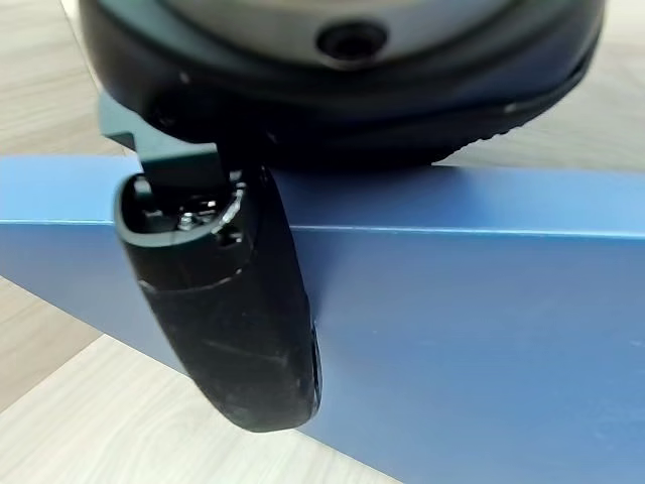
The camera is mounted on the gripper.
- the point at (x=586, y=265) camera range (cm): 7
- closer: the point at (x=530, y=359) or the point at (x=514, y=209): point at (x=514, y=209)
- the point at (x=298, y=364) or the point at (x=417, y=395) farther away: point at (x=417, y=395)
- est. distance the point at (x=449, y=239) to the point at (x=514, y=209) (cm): 2
